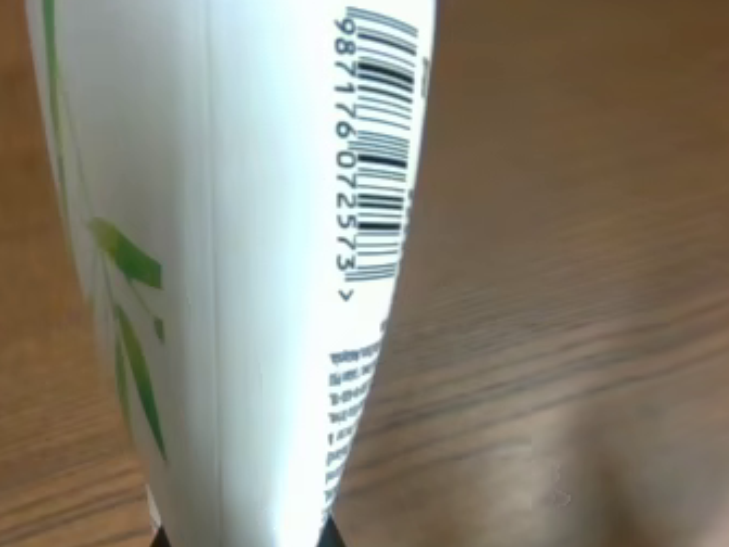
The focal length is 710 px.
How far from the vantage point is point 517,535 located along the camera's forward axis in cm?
28.3

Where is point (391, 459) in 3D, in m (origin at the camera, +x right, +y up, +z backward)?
(0.009, -0.067, -0.256)

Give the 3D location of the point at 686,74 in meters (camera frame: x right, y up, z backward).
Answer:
(0.126, 0.079, -0.304)

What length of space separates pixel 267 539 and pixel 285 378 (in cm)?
1.4

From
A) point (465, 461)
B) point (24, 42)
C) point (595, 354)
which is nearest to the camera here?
point (24, 42)

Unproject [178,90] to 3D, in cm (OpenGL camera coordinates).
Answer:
(-1.6, 1.6, -6.1)

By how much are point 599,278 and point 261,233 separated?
0.251 metres

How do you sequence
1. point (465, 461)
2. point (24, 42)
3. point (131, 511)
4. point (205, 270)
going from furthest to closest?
point (465, 461)
point (131, 511)
point (24, 42)
point (205, 270)

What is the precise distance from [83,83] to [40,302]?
0.508ft

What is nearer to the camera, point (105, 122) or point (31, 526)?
point (105, 122)

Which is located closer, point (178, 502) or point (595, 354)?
point (178, 502)

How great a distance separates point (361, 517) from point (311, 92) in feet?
0.706

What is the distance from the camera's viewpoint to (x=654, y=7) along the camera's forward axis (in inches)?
11.59

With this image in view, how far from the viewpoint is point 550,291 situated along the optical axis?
282mm

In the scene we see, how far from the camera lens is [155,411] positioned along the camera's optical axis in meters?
0.063

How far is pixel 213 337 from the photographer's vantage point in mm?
61

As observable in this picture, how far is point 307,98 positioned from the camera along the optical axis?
63 millimetres

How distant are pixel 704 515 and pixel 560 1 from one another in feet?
0.739

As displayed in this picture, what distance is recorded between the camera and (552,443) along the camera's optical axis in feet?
0.943

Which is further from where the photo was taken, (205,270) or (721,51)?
(721,51)

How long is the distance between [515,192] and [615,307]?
0.066 meters

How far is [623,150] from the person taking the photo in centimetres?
29.3

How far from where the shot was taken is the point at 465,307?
0.870 feet
